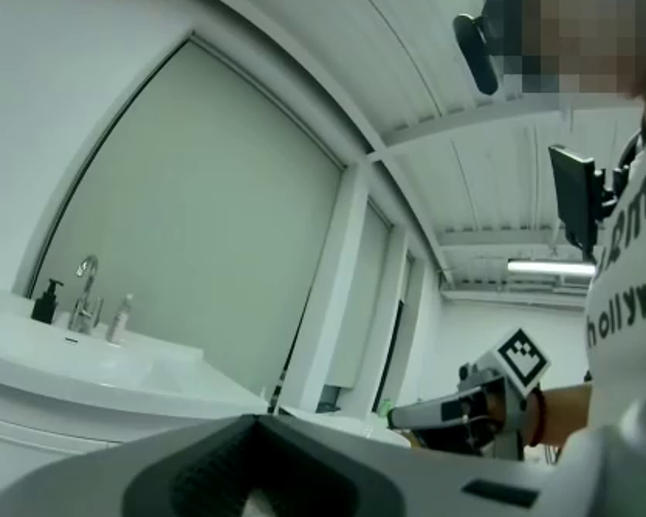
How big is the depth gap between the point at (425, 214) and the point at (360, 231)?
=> 0.73 m
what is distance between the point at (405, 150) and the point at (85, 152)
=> 2.13 m
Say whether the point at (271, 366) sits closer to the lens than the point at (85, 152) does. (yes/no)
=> No
